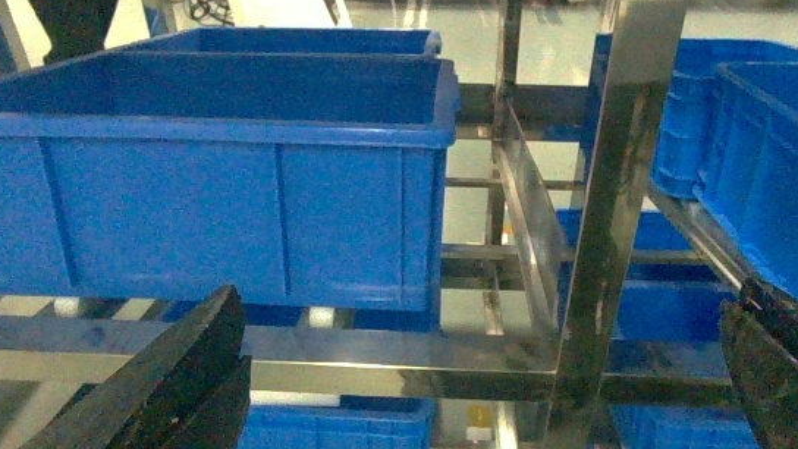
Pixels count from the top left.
Operator: How much approach distance remains between the fingertips and the crate @ (x=176, y=176)? Measure in centimeters.
Robot: 32.9
Operator: How far laterally do the gripper fingers have to travel to be aligned with the crate @ (x=176, y=176)? Measure in centimeters. Count left as positive.
Robot: +21.8
